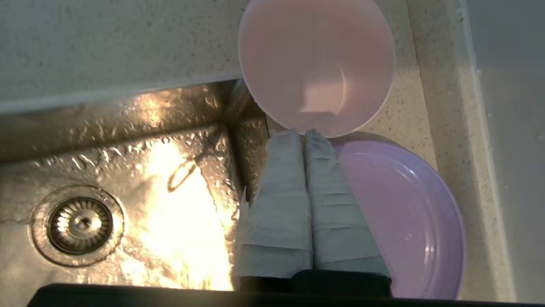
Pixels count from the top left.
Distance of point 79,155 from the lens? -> Around 41.4 centimetres.
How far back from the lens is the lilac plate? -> Around 27.1 centimetres.
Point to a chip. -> I can't tell, because I don't see any chip.
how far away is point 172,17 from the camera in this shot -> Around 23.5 centimetres.
